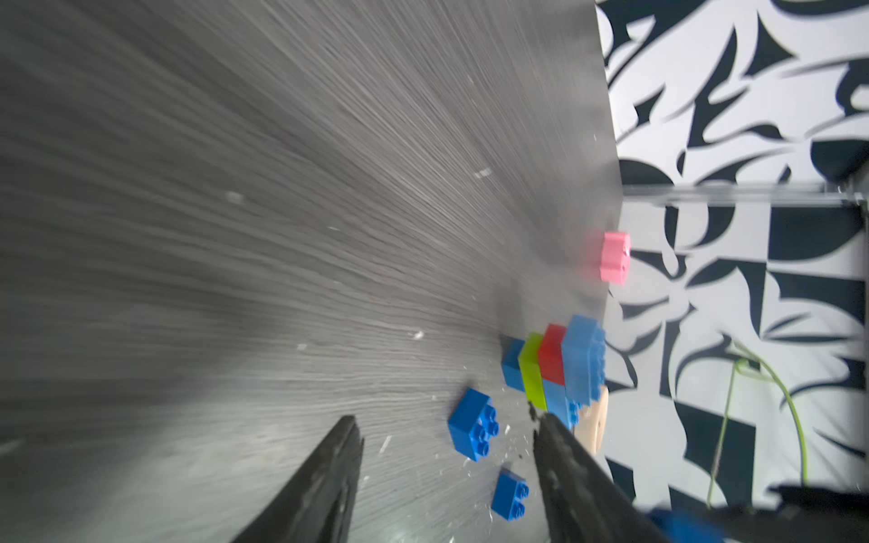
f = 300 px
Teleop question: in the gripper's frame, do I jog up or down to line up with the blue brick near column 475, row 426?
down
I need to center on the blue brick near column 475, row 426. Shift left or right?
right
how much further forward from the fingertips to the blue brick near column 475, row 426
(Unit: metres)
0.078
